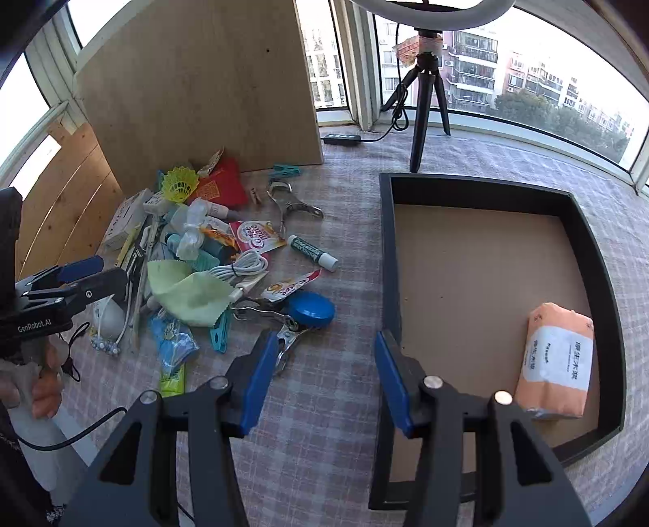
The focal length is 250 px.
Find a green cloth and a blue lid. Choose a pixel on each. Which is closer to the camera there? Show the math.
Green cloth: at (194, 297), depth ≈ 27.4 cm
Blue lid: at (312, 310), depth ≈ 23.3 cm
Comparison: 23.3 < 27.4
Answer: blue lid
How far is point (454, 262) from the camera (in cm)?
26.4
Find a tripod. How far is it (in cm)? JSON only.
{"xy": [426, 68], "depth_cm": 24.6}
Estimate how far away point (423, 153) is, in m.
0.367
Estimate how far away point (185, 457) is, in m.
0.201
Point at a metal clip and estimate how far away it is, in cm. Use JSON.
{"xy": [280, 191], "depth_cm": 37.0}
